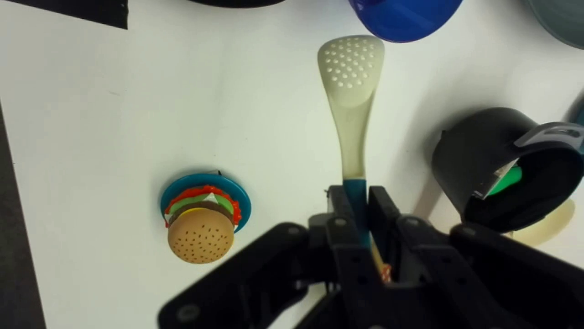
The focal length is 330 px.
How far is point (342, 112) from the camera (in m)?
0.172
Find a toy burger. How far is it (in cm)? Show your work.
Pixel: (205, 204)
Endpoints: (197, 173), (218, 259)
Apparent span = sqrt((218 - 197)**2 + (259 - 173)**2) = 89 px
Physical span ~ 9.3 cm
Distance from the camera = focal length * physical span / apparent span = 330 * 9.3 / 89 = 34.5 cm
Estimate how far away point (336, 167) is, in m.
0.392
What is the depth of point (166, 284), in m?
0.461
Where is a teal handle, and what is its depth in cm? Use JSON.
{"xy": [356, 185], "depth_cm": 16.9}
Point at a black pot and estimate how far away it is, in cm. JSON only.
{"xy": [497, 137], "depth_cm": 32.1}
